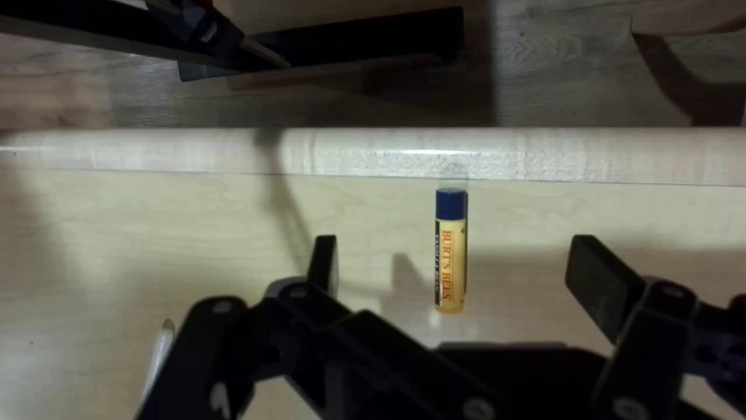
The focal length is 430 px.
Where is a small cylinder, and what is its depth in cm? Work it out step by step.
Location: (451, 197)
Opposite edges: (435, 250), (466, 251)
Apparent size = √((466 − 435)² + (251 − 250)²) = 31 px
Real size ≈ 1.7 cm
Distance from the camera = focal length × real size ÷ apparent size = 430 × 1.7 ÷ 31 = 23.6 cm
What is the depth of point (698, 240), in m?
0.213
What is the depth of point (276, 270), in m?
0.273
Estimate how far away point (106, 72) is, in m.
1.183
